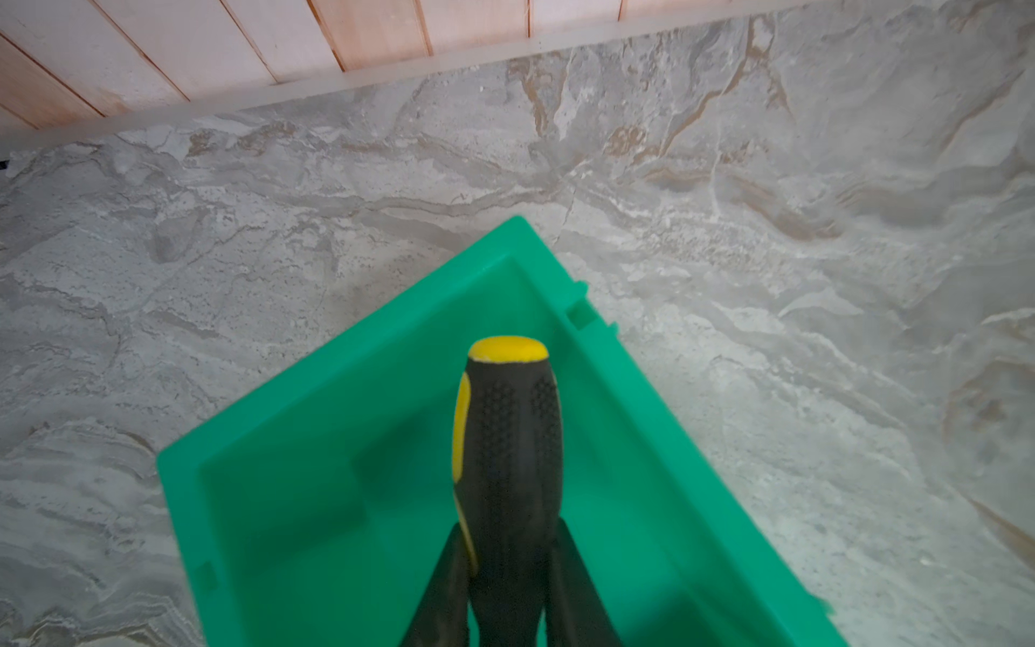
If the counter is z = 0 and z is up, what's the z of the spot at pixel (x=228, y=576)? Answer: 7.9 cm
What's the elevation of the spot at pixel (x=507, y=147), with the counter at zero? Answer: 0.0 cm
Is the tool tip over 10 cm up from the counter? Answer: no
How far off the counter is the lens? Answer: 17.3 cm
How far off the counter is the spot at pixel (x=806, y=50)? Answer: 0.0 cm
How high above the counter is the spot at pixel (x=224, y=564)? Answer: 7.9 cm
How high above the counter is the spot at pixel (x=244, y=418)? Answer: 7.8 cm
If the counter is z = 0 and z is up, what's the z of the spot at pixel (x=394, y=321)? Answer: 7.4 cm
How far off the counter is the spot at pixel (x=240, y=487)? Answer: 7.0 cm
